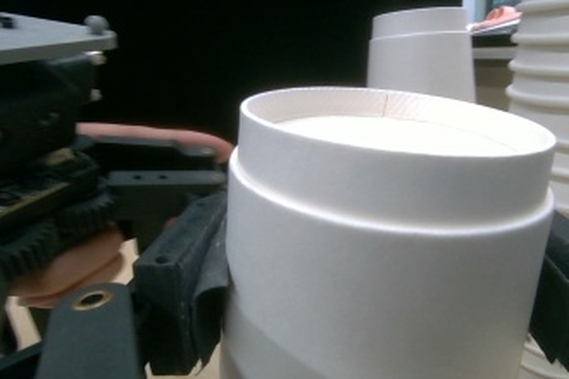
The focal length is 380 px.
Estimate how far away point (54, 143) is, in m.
0.133
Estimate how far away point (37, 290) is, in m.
0.135
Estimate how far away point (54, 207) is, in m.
0.134
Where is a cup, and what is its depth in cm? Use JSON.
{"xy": [387, 242], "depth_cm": 5.4}
